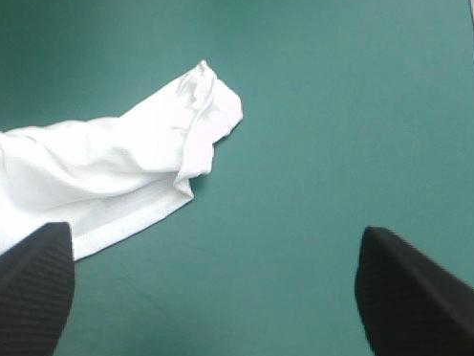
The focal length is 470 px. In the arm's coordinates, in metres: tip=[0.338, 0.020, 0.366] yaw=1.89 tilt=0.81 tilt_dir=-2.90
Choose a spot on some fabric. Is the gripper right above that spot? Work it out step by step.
Fabric: at (107, 175)
Spot straight below the gripper: (179, 325)
Gap right in the picture ≈ -0.069 m
Gap up in the picture ≈ 0.117 m
Picture right, in the arm's axes = (cos(yaw), sin(yaw)) = (cos(1.89), sin(1.89)) = (-0.314, 0.949)
Picture up, in the arm's axes = (-sin(yaw), cos(yaw)) = (-0.949, -0.314)
Move = gap right * picture right + gap up * picture up = -0.069 * (-0.314, 0.949) + 0.117 * (-0.949, -0.314) = (-0.089, -0.102) m
Target = tip + move = (0.338, 0.020) + (-0.089, -0.102) = (0.249, -0.082) m
Length of the move = sqrt((-0.089)^2 + (-0.102)^2) = 0.135 m
Lined up (within 0.02 m)? 0.135 >= 0.02, so no
